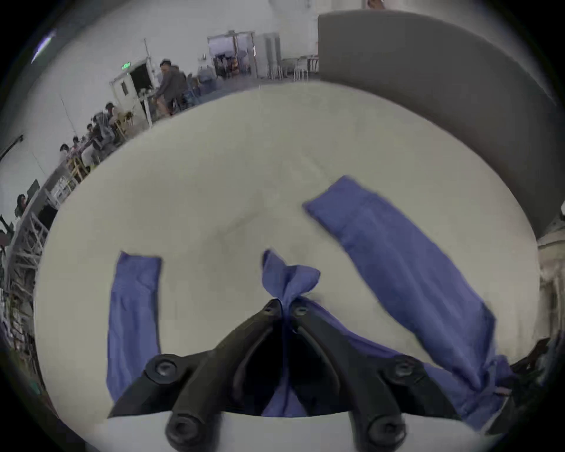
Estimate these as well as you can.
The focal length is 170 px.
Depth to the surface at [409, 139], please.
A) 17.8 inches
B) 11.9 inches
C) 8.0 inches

B) 11.9 inches

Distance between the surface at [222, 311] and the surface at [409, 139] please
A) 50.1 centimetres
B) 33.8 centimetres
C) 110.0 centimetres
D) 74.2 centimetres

A) 50.1 centimetres

